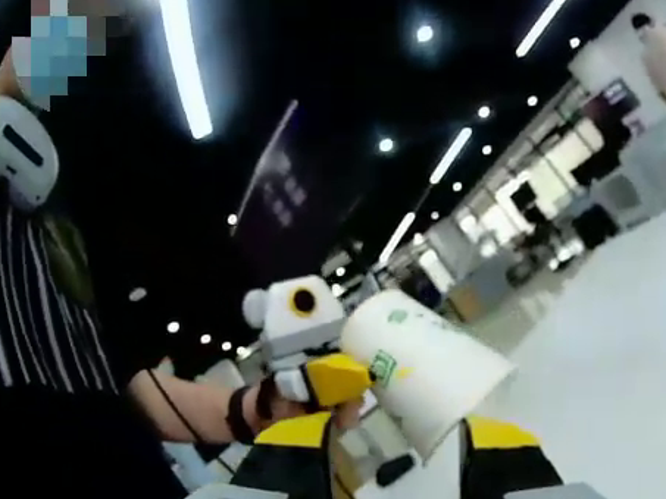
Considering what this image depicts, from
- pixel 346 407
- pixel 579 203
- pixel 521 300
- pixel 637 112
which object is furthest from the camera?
pixel 521 300

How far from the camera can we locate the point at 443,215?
5196 millimetres

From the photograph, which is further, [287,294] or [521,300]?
[521,300]

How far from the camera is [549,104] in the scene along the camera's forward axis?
4.150 m

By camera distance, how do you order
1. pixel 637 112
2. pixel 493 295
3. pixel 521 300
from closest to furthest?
pixel 637 112
pixel 521 300
pixel 493 295

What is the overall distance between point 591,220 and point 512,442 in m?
4.568

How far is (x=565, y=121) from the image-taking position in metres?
3.975

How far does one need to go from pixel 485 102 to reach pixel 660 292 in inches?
166.76

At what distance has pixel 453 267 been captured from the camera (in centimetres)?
506.5

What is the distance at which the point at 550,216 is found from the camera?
14.331ft

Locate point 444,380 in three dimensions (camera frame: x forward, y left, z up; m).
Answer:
(0.119, -0.047, -0.057)

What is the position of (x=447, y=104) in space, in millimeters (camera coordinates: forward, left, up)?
(3415, -1333, 1848)

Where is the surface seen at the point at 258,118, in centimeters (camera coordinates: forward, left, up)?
(235.8, 64.7, 107.3)

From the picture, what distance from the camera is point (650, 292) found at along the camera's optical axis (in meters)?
0.366

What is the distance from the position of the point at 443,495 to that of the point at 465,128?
14.744ft

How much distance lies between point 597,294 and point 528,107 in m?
5.310

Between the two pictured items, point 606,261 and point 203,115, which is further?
point 203,115

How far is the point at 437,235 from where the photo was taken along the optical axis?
5233 mm

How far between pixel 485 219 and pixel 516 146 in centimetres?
151.2

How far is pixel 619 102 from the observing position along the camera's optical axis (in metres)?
1.662

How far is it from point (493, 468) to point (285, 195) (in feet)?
2.785

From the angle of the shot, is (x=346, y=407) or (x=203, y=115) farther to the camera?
(x=203, y=115)

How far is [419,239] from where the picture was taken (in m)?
5.304
